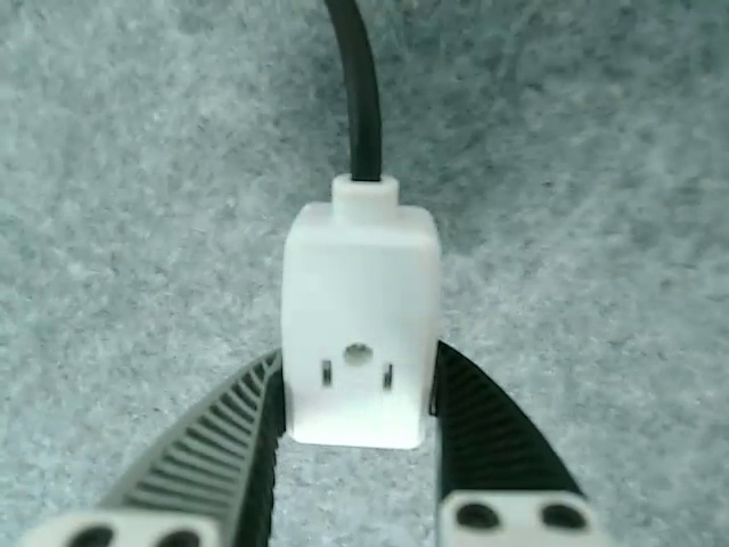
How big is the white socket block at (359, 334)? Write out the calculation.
Real span ≈ 5.8 cm
Edges: (356, 446), (365, 182)
Span in pixels = √((365 − 356)² + (446 − 182)²) = 264 px
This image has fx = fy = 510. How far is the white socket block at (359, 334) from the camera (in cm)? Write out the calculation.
Depth = focal length × real span ÷ span in pixels = 510 × 5.8 ÷ 264 = 11.2 cm
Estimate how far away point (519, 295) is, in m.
0.16
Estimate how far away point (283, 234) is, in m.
0.17
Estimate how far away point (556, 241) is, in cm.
15.4
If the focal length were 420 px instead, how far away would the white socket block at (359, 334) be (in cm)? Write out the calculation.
Depth = focal length × real span ÷ span in pixels = 420 × 5.8 ÷ 264 = 9.2 cm
